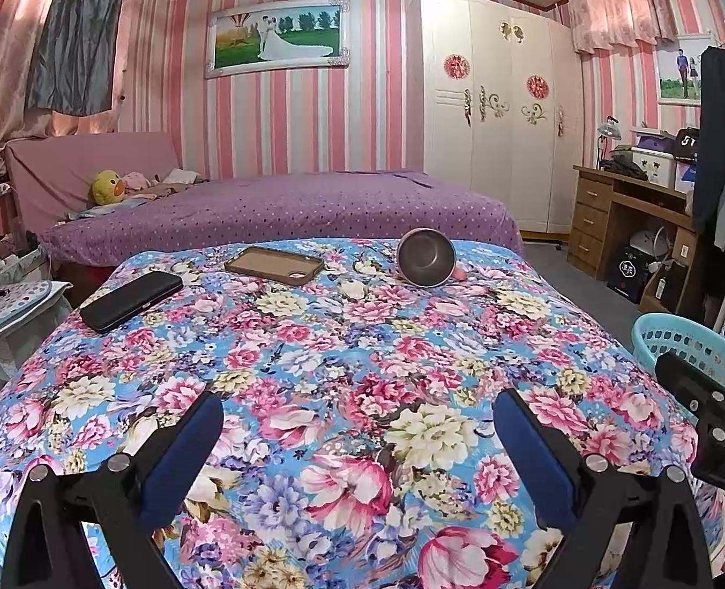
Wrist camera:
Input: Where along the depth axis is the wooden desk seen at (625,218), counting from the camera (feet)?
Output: 5.3 feet
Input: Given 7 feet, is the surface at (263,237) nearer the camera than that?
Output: Yes
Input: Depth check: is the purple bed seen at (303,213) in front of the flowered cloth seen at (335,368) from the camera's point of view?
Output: No
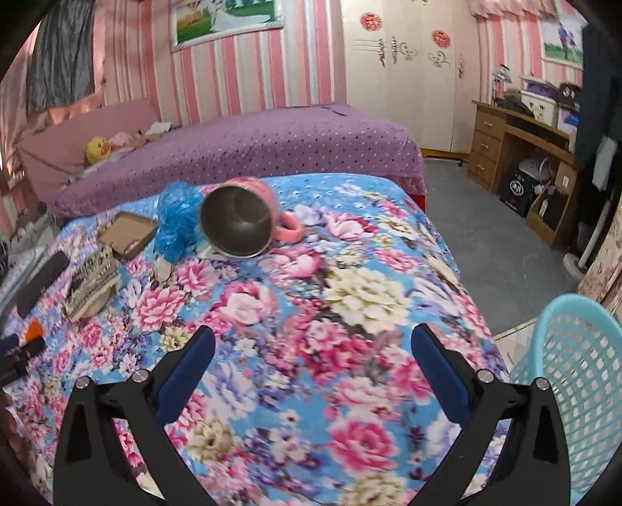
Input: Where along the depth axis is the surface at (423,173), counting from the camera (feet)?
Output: 2.8 feet
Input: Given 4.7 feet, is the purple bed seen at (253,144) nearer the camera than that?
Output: Yes
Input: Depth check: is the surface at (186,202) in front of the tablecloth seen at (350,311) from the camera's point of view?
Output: No
